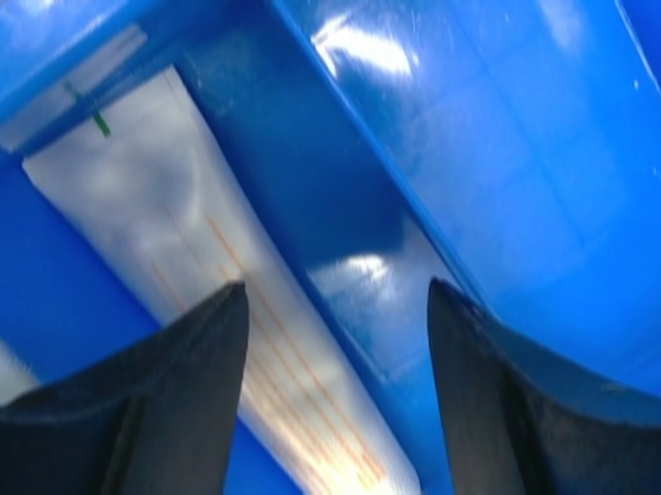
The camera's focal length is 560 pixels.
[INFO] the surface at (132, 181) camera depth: 14.5 cm
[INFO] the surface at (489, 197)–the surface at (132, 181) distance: 10.4 cm
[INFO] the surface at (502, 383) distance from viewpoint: 8.0 cm
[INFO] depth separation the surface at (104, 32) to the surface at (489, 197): 9.7 cm
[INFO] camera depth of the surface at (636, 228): 18.0 cm
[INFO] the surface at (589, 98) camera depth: 16.2 cm
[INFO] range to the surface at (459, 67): 15.6 cm
